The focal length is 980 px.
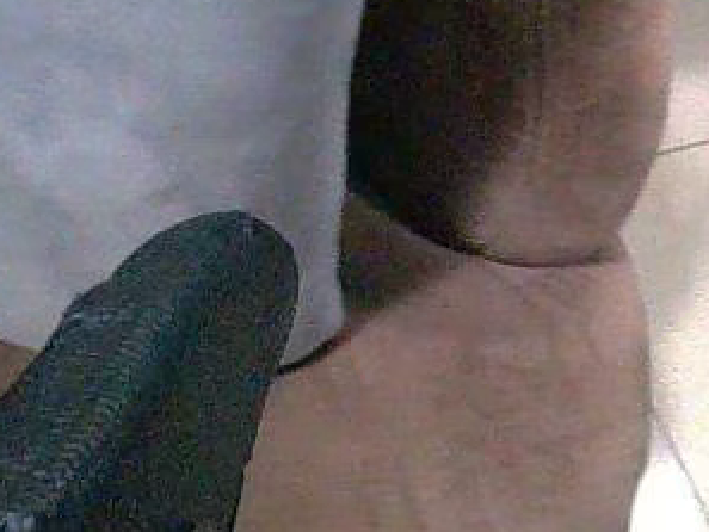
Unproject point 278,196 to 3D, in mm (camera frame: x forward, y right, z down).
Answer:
(419, -31, -29)

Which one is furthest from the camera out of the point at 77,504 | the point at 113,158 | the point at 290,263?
the point at 113,158

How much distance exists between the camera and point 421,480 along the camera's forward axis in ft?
1.622

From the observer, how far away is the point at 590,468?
0.511 m

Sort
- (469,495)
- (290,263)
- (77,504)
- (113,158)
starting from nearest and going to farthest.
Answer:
(77,504)
(290,263)
(113,158)
(469,495)

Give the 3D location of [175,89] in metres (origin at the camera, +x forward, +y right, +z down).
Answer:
(0.366, -0.064, -0.065)

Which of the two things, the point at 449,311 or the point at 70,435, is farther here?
the point at 449,311

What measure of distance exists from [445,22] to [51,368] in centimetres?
43.2

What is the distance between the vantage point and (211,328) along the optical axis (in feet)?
0.264

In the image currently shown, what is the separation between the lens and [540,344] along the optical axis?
54.4 cm

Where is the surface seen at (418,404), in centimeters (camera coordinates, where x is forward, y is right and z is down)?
(51.6, 3.5, 7.2)

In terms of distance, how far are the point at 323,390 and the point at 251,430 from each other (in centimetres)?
42.9

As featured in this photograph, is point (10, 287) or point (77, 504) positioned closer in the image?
point (77, 504)

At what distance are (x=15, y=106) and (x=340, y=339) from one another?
0.220m

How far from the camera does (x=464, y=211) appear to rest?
564 millimetres

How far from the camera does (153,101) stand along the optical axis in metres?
0.369

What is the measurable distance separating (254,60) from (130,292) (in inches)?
11.45

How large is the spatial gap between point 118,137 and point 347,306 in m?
0.202

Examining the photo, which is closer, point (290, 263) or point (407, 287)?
point (290, 263)

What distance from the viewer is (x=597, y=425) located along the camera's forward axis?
52.5cm

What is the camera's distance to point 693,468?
0.876 metres

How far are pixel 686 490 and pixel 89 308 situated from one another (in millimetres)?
873

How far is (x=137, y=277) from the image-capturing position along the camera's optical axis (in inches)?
3.31
